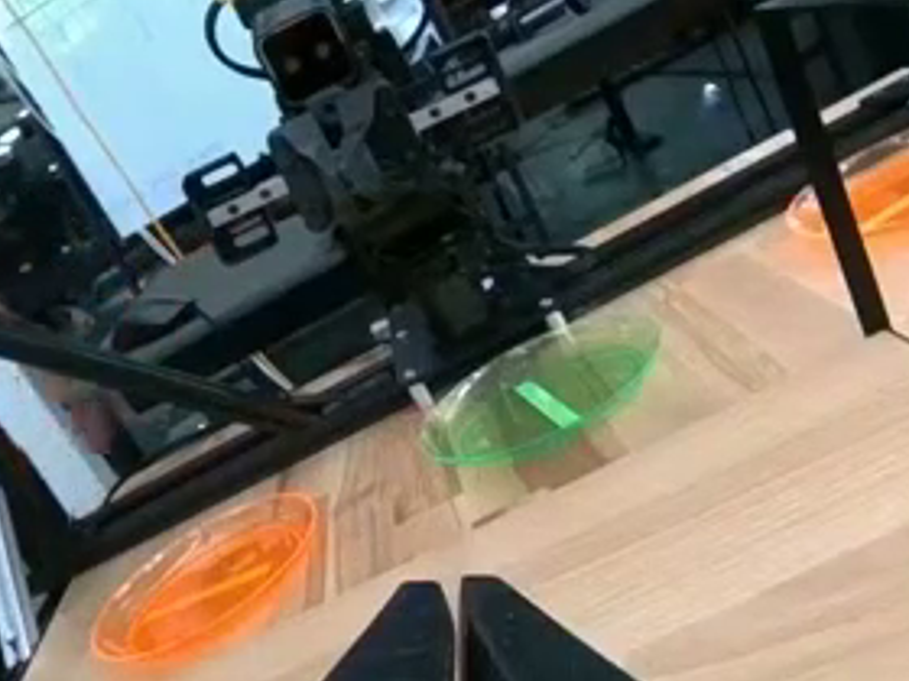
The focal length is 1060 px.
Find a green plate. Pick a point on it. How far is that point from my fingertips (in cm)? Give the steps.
Where the fingertips would meet: pixel (457, 625), depth ≈ 10.9 cm
Green plate: pixel (550, 390), depth ≈ 65.5 cm
Ahead = object depth − fingertip depth = 65.5 − 10.9 = 54.6 cm
Right of the fingertips ≈ 11.0 cm
Down from the fingertips ≈ -5.2 cm
Total distance = √(ahead² + right² + down²) = √(54.6² + 11.0² + (-5.2)²) = 55.9 cm
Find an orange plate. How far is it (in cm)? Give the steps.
Position in the image: (206, 591)
Edges: (90, 643), (314, 532)
Span in the image = √((314 − 90)² + (643 − 532)²) = 250 px
True span ≈ 16.0 cm
Distance = focal length × true span ÷ span in the image = 1060 × 16.0 ÷ 250 = 67.8 cm
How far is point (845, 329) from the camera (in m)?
0.534
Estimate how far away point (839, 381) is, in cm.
40.0
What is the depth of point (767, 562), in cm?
32.7
